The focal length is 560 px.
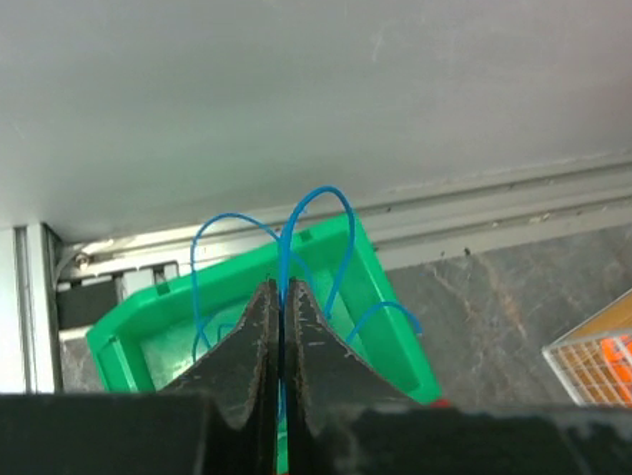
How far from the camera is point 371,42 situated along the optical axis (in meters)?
0.273

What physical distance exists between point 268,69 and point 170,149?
0.287 ft

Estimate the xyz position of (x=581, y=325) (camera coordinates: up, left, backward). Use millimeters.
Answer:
(-65, -195, -421)

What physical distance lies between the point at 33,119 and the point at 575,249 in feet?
1.289

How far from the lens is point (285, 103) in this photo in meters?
0.309

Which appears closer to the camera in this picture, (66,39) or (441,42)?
(66,39)

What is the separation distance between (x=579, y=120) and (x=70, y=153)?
1.202 feet

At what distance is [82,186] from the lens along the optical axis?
34.5 cm

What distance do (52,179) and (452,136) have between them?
271 mm

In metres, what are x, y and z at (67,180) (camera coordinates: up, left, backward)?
(0.035, 0.152, -0.335)

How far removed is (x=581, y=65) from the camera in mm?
348

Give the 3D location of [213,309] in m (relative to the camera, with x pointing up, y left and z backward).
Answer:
(-0.049, 0.069, -0.377)

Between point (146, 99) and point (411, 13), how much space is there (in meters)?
0.134

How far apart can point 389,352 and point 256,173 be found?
0.150 metres

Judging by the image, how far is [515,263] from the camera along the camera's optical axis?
0.437 meters

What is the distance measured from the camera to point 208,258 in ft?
1.404

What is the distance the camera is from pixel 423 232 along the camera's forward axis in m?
0.454

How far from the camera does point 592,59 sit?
1.134 ft

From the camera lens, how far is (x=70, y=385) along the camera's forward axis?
1.184ft

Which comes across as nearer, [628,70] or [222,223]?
[628,70]

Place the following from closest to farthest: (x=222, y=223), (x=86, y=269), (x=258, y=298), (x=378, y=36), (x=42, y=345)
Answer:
(x=258, y=298) < (x=378, y=36) < (x=42, y=345) < (x=86, y=269) < (x=222, y=223)

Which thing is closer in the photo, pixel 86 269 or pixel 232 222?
pixel 86 269

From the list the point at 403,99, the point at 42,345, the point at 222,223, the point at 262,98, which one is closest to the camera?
the point at 262,98
